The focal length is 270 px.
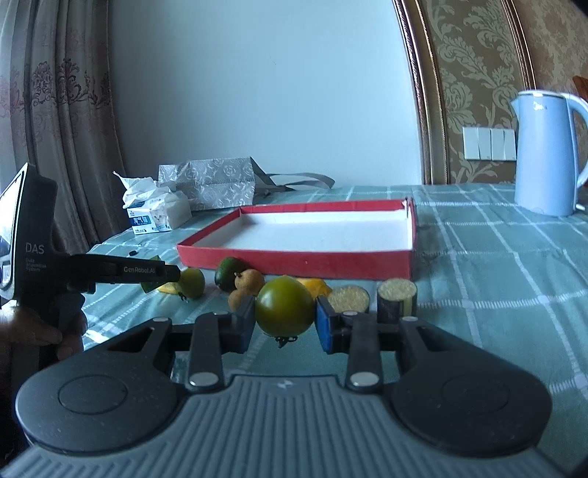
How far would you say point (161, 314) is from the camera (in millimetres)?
277

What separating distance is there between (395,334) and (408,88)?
2.701 feet

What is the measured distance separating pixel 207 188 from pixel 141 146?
0.685 metres

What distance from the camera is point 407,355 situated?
6.8cm

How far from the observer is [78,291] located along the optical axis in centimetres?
15.5

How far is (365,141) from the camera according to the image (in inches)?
30.87

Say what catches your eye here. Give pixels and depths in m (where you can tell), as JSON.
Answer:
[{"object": "red box", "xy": [294, 259], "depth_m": 0.301}, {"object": "round green tomato", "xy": [285, 307], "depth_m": 0.123}, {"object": "pale blue kettle", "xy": [547, 154]}]

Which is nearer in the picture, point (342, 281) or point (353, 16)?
point (342, 281)

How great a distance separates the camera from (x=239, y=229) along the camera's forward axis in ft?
1.646

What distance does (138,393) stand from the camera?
0.153ft

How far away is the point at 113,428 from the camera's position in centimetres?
3.5

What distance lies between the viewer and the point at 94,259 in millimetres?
160

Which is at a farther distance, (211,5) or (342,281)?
(211,5)

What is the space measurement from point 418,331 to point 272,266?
24.7 centimetres

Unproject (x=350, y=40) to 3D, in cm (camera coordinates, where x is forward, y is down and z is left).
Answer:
(67.0, -59.6, -20.7)

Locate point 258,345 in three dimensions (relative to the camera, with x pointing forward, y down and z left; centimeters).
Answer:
(21.8, 9.4, 2.1)

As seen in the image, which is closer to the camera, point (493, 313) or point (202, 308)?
point (493, 313)
